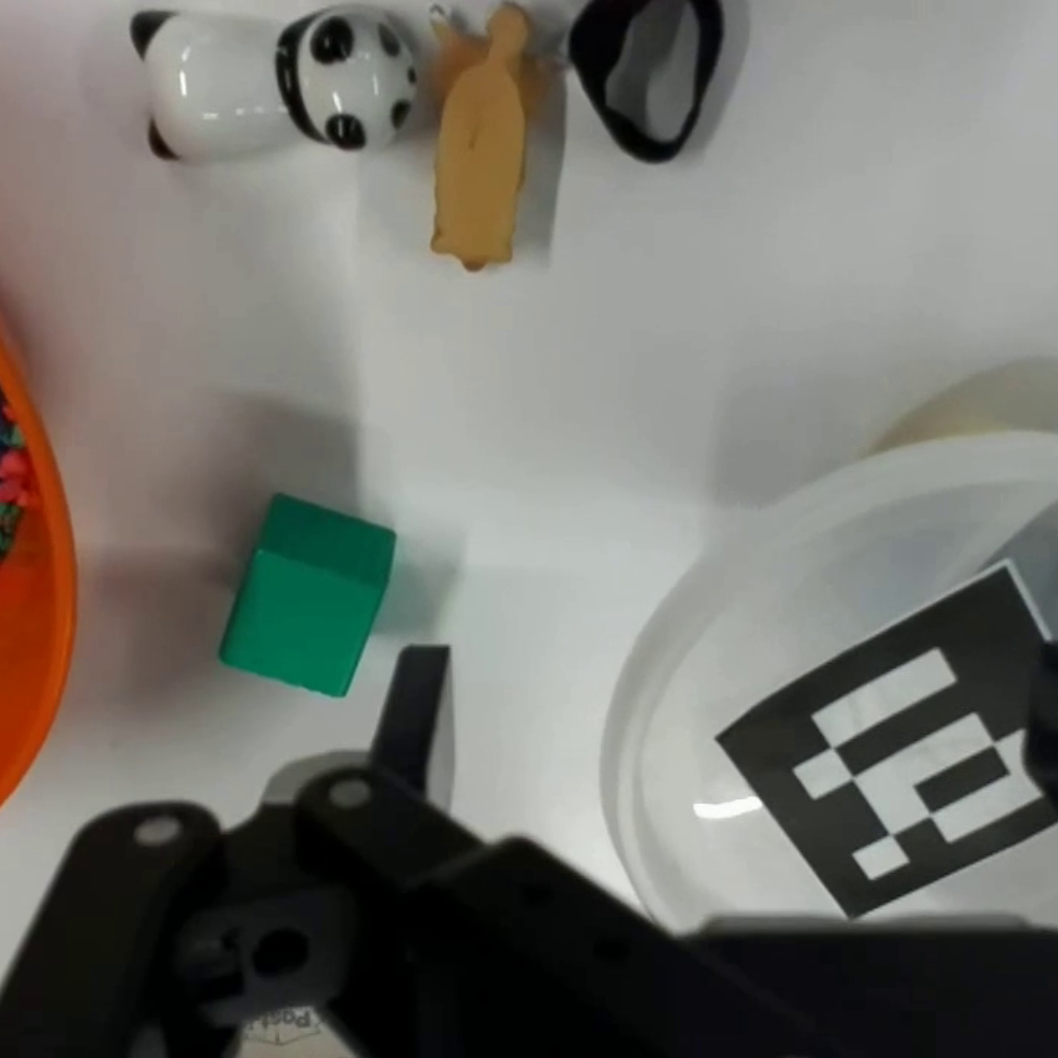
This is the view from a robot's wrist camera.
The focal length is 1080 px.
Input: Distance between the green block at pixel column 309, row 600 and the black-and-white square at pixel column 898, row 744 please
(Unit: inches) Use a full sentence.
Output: The Euclidean distance from the green block to the black-and-white square measures 4.7 in.
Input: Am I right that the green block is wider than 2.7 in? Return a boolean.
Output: false
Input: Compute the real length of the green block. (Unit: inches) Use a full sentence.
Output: The maximum extent of the green block is roughly 1.6 in.
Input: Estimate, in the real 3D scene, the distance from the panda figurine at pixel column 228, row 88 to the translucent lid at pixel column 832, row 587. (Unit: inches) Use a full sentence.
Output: From the panda figurine to the translucent lid it is 5.6 in.
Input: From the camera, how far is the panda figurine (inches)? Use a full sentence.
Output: The range from the camera to the panda figurine is 7.8 in.
